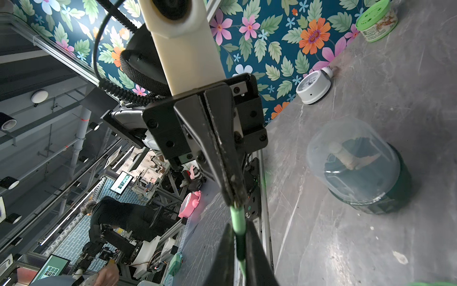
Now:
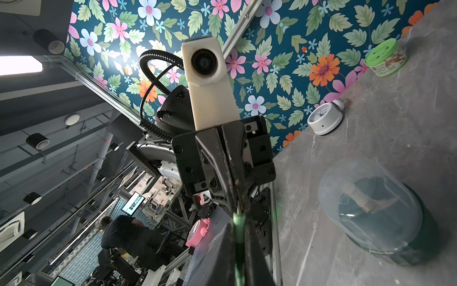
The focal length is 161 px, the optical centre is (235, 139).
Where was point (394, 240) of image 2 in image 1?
[373, 191]
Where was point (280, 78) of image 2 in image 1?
[268, 45]
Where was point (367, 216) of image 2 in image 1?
[351, 172]
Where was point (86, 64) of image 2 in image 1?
[44, 26]
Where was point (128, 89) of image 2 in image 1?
[100, 58]
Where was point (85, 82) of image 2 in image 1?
[47, 48]
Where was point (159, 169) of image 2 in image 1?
[144, 140]
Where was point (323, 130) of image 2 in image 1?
[311, 99]
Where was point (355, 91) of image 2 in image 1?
[344, 58]
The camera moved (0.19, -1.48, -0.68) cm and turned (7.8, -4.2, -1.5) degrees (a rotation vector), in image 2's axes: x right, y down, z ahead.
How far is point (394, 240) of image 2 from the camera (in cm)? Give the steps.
Match in image 1: (373, 191)
Lens distortion: small, but non-square pixels can throw off triangulation
Depth by eye ≈ 16.4 cm
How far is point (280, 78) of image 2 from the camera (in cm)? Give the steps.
Match in image 1: (268, 45)
Lens distortion: small, but non-square pixels can throw off triangulation
Depth by eye ≈ 60.2 cm
